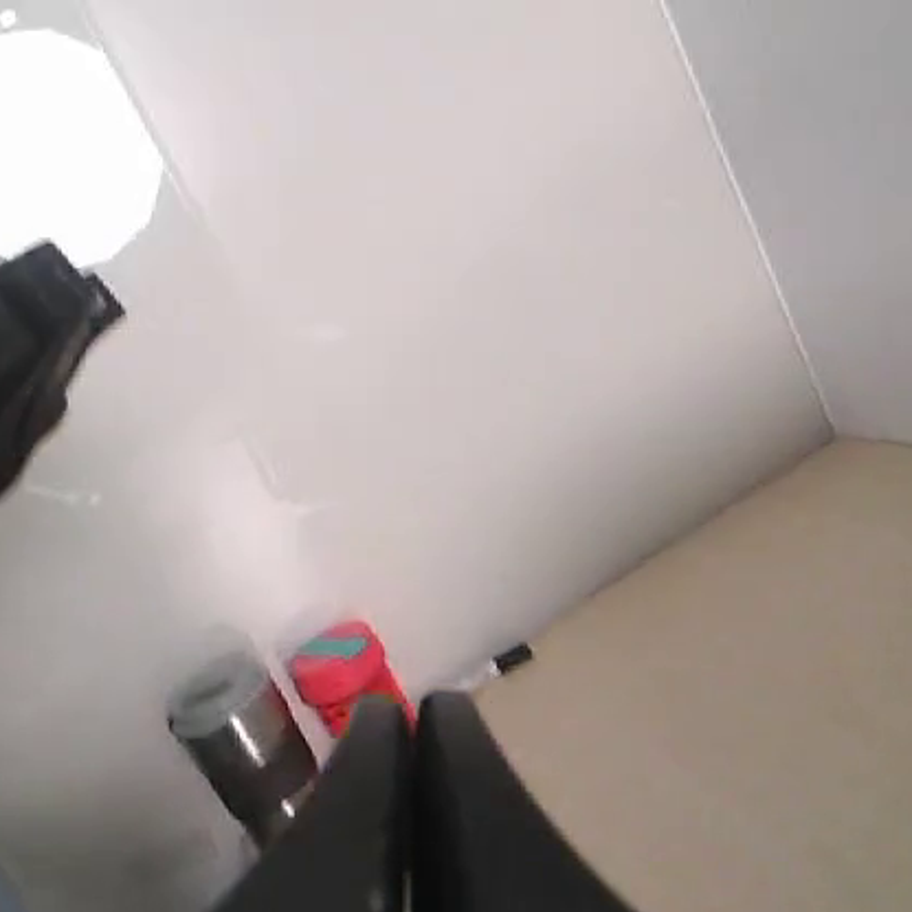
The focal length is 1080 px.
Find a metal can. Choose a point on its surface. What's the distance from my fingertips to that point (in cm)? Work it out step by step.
Where the fingertips would meet: at (410, 768), depth ≈ 12.0 cm
Metal can: at (240, 737), depth ≈ 90.6 cm
Forward = object depth − fingertip depth = 90.6 − 12.0 = 78.6 cm
Right of the fingertips ≈ -14.6 cm
Down from the fingertips ≈ 18.2 cm
Total distance = √(forward² + right² + down²) = √(78.6² + (-14.6)² + 18.2²) = 82.0 cm
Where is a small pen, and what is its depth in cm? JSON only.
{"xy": [506, 655], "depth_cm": 105.4}
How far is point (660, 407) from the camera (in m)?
1.08
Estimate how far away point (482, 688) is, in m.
1.03
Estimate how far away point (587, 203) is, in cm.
101.4
